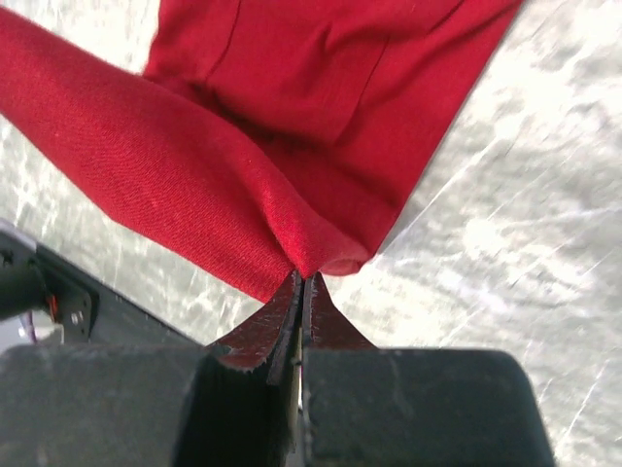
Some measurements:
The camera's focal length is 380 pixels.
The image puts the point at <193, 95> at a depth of 0.30 m.
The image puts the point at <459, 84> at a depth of 0.24 m.
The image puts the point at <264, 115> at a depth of 0.28 m.
